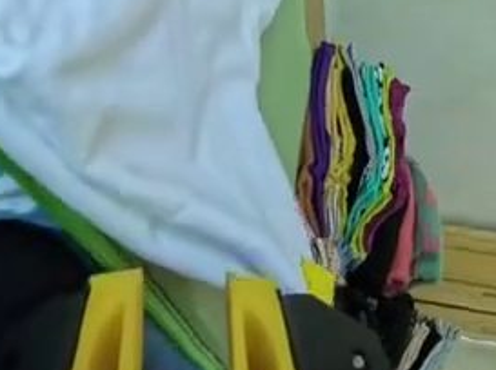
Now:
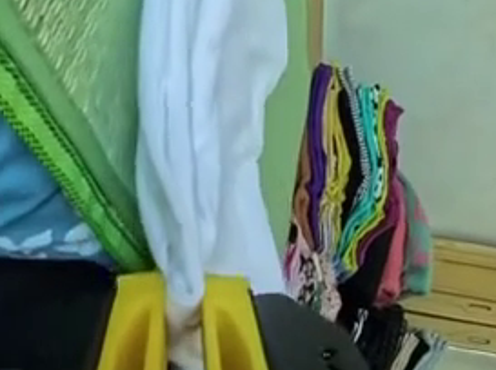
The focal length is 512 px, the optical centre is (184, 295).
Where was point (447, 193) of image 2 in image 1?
[458, 177]
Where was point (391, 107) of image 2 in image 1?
[397, 86]
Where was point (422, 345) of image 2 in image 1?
[433, 335]
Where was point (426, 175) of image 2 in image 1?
[435, 158]
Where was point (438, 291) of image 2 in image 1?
[450, 279]
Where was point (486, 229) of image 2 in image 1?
out of view
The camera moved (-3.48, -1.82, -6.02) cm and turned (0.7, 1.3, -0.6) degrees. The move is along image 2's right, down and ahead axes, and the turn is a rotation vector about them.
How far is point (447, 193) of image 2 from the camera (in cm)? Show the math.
In image 1: (458, 177)
Lens distortion: too large to triangulate
Depth by eye ≈ 217.0 cm
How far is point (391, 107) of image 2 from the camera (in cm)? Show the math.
In image 1: (397, 86)
Lens distortion: too large to triangulate
Depth by eye ≈ 143.7 cm
